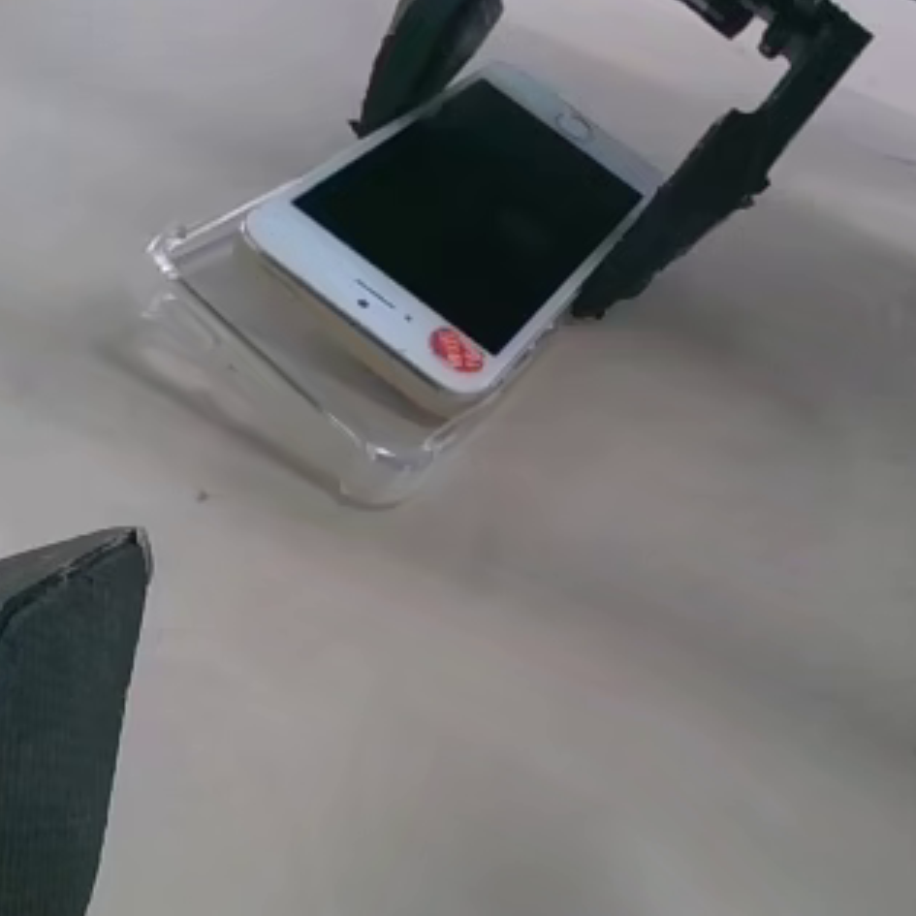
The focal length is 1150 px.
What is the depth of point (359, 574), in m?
0.169
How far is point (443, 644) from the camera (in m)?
0.163
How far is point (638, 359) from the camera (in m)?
0.243
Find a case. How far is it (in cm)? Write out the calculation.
Position in the image: (225, 335)
Opposite edges: (147, 272), (472, 429)
Apparent span = sqrt((472 - 147)^2 + (429 - 272)^2) = 361 px
Real span: about 6.7 cm
Depth = focal length * real span / apparent span = 1150 * 6.7 / 361 = 21.3 cm
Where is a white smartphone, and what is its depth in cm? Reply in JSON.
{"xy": [452, 234], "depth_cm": 22.8}
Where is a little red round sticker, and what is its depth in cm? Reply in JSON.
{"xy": [446, 338], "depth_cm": 20.8}
